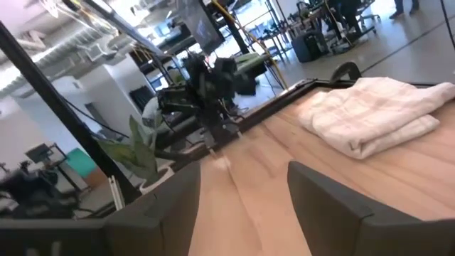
The gap from the gripper tips to the cloth at pixel x=367, y=116 is around 40.4 centimeters.
